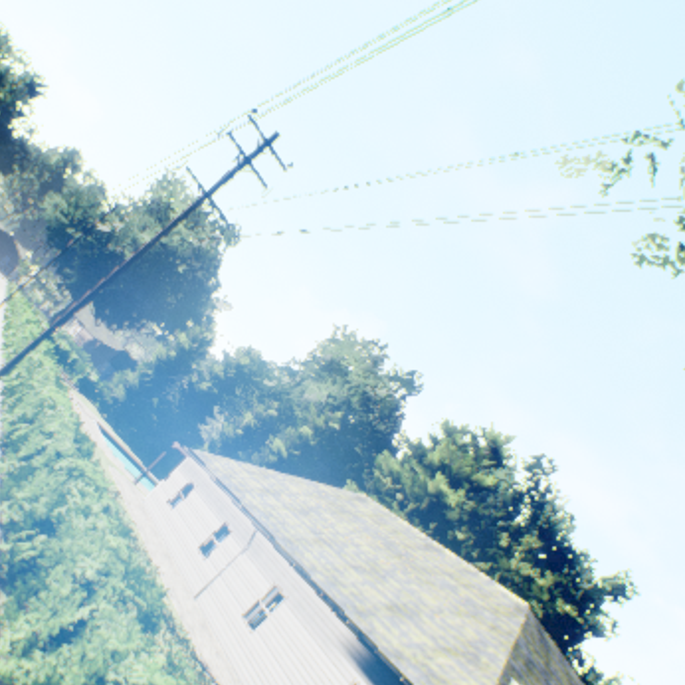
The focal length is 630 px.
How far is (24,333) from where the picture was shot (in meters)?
28.5

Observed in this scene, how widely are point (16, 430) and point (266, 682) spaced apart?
9473mm

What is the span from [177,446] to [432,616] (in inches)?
737

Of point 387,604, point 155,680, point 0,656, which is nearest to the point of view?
point 155,680

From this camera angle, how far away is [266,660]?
17.0 m

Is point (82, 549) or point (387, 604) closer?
point (82, 549)

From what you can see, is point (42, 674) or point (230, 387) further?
point (230, 387)

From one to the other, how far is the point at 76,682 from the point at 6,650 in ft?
6.04

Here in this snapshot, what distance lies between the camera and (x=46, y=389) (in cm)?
1569

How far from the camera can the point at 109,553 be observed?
284 inches

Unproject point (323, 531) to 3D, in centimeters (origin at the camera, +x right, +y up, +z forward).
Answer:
(-79, -694, 2275)

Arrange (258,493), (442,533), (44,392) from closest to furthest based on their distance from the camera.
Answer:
(44,392), (258,493), (442,533)

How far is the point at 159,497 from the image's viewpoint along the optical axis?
2836cm

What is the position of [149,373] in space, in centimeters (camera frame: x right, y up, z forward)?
(-1668, -271, 5216)

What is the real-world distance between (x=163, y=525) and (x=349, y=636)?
12640 mm

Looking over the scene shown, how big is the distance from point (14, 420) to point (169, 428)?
127ft

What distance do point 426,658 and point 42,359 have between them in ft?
51.0

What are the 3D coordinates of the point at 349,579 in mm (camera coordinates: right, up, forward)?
(118, -7232, 18998)

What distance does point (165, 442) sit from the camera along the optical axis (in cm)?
5248

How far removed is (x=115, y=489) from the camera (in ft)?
81.3

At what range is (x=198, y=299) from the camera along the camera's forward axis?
233 feet

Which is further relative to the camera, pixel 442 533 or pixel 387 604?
pixel 442 533

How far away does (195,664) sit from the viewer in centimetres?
1363
